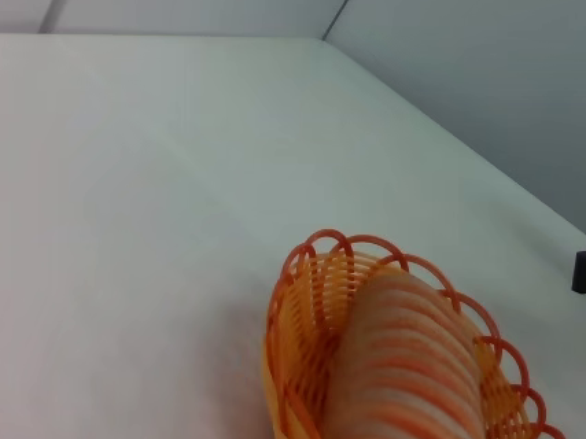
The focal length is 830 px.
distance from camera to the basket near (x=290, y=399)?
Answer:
Around 0.298 m.
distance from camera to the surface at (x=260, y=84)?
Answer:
Around 0.645 m.
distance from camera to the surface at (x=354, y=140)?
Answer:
Around 0.654 m.
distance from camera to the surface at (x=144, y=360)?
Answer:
Around 0.334 m.
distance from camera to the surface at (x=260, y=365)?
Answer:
Around 0.367 m.
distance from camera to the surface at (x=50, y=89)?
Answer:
Around 0.468 m.
